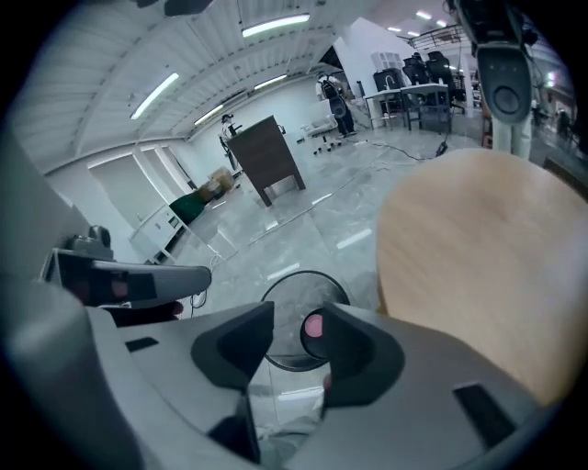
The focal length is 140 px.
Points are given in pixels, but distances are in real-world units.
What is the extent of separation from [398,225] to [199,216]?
3.555 m

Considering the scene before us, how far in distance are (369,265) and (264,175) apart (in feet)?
3.693

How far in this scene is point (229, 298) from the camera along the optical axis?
743mm

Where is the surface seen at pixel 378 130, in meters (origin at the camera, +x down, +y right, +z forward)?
(-2.103, 1.629, 2.160)

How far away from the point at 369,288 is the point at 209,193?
4.079 metres

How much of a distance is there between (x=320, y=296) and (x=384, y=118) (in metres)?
3.663

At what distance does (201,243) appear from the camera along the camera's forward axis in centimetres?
154.6

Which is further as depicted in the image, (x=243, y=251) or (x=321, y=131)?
(x=321, y=131)

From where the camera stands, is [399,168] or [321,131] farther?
[321,131]

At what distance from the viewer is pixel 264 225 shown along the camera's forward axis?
1177 millimetres

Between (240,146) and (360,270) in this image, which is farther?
(240,146)

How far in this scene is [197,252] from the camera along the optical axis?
1420 millimetres

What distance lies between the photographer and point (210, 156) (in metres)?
4.392

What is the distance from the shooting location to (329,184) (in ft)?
4.064

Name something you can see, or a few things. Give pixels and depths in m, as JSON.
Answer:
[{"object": "trash bin", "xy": [288, 299], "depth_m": 0.603}]

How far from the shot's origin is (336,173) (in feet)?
4.463

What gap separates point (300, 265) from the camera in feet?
2.343

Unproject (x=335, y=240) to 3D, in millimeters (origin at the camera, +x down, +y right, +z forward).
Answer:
(31, 206, 737)
